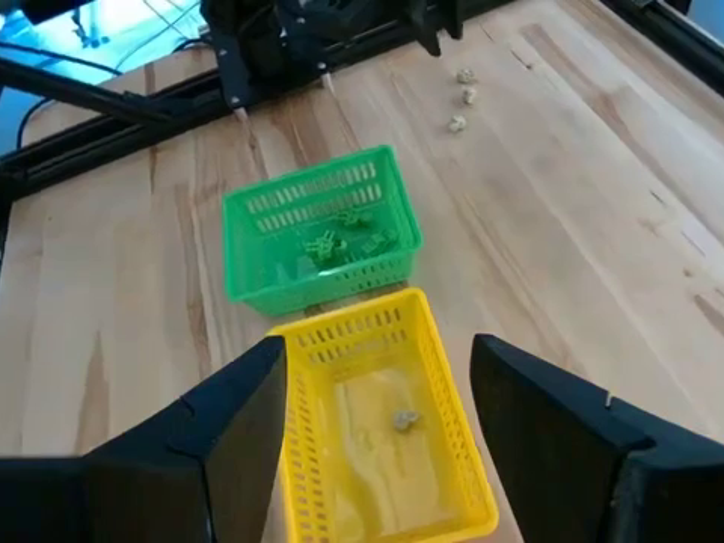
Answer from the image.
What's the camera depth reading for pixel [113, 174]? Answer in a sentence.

Its depth is about 56 cm.

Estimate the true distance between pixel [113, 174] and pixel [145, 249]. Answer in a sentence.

My estimate is 14 cm.

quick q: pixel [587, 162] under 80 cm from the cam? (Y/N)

Y.

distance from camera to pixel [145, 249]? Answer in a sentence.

It's roughly 48 cm from the lens.

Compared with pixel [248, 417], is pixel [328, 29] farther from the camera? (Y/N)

Y.

